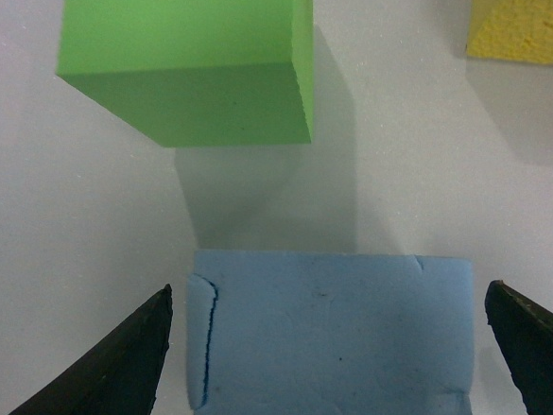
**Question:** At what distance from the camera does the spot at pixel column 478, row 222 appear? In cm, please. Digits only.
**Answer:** 14.2

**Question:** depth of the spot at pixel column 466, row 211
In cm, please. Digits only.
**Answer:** 14.3

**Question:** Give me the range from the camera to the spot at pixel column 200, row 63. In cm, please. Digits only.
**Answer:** 9.5

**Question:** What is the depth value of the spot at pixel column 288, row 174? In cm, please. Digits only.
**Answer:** 15.5

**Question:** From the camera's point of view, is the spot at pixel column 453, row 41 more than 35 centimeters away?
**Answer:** nope

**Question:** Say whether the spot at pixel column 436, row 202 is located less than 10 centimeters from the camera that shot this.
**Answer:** nope

